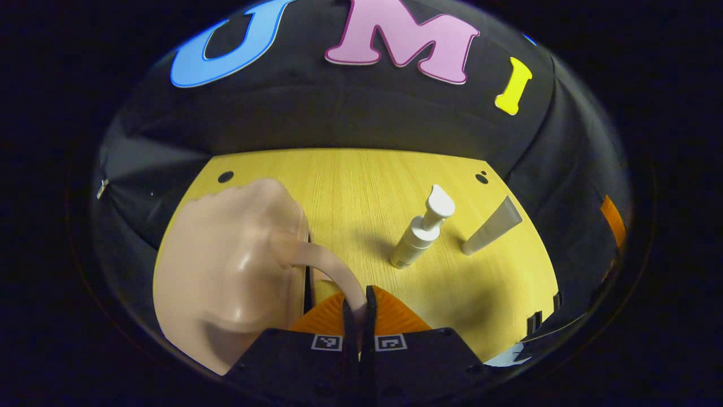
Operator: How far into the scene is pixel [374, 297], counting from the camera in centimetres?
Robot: 11.6 cm
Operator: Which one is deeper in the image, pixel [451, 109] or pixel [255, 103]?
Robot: Pixel [451, 109]
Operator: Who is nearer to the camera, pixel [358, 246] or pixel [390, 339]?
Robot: Pixel [390, 339]
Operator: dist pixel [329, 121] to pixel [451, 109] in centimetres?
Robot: 35.4 cm
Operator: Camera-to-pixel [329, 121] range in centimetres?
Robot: 43.2 cm
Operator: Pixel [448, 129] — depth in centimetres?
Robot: 48.0 cm
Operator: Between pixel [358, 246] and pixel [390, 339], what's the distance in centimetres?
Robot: 27.9 cm
